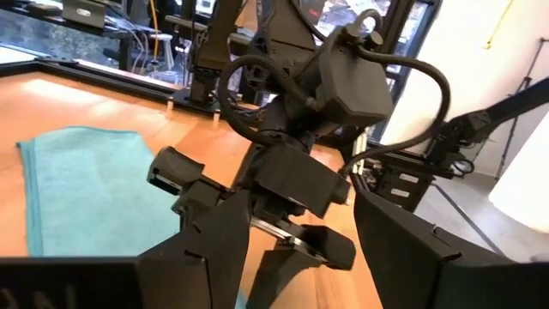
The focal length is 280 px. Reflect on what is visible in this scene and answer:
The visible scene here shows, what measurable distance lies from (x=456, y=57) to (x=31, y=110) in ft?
10.342

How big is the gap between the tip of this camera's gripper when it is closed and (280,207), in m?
0.113

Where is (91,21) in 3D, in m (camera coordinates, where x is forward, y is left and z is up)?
(1.619, 1.094, 0.802)

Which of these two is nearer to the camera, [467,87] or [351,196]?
[351,196]

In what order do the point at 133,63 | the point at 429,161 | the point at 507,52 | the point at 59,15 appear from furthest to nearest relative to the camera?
the point at 507,52 > the point at 133,63 > the point at 59,15 > the point at 429,161

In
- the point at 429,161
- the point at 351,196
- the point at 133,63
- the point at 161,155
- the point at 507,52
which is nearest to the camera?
the point at 161,155

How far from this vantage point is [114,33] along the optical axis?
5.793 ft

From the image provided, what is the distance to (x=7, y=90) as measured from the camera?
51.1cm

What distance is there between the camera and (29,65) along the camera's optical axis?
0.605 metres

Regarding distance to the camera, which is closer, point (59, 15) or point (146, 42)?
point (59, 15)

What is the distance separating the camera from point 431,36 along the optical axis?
2.771 meters

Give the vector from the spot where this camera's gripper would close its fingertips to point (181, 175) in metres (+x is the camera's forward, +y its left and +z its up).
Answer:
(0.087, 0.078, 0.006)

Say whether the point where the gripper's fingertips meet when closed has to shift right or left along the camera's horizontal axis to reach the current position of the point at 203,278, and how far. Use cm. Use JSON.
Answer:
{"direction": "left", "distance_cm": 2.6}

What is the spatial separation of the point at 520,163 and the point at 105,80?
324.8 centimetres

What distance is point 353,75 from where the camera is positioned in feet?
0.668

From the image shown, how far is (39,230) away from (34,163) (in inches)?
4.88

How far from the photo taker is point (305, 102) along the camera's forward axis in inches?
8.69

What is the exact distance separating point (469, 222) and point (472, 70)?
148.2cm

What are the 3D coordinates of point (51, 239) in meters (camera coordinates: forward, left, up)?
(0.259, 0.212, -0.078)

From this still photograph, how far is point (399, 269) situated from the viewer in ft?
0.237

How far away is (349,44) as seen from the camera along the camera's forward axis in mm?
207

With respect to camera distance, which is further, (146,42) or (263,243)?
(146,42)

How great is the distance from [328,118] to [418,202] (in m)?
0.609

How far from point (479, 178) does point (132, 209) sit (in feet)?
12.815

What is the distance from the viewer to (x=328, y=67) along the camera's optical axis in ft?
0.655

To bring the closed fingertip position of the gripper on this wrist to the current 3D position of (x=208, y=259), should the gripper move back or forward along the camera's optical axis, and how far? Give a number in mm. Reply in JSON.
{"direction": "back", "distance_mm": 49}

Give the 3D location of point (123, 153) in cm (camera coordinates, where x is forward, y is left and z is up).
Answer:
(41.0, 22.8, 0.6)
